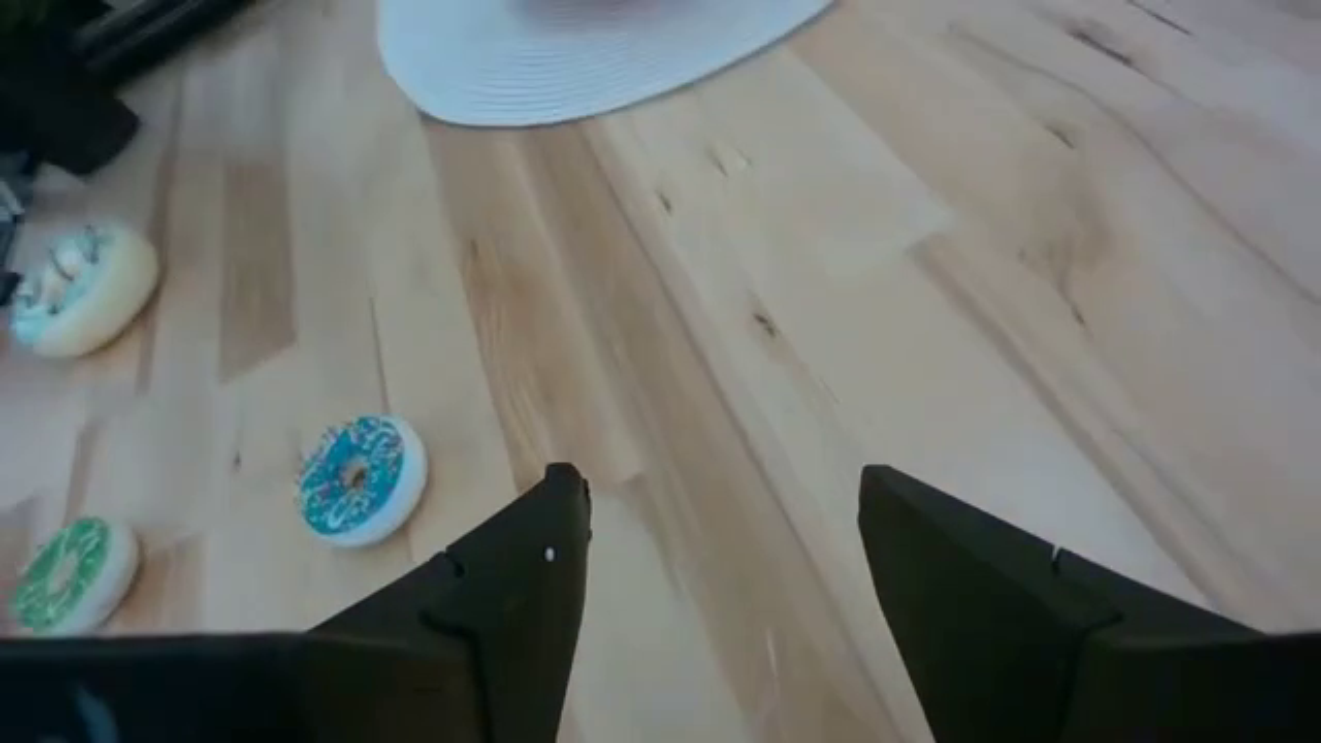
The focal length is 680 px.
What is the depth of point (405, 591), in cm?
6.7
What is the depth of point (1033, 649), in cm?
6.5
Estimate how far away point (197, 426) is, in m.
0.307
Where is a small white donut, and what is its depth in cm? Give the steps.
Pixel: (364, 471)
Opposite edges: (363, 417), (363, 545)
Size in the image = 545 − 417 = 128 px
True size ≈ 4.7 cm
Depth = focal length × true size / size in the image = 680 × 4.7 / 128 = 25.0 cm
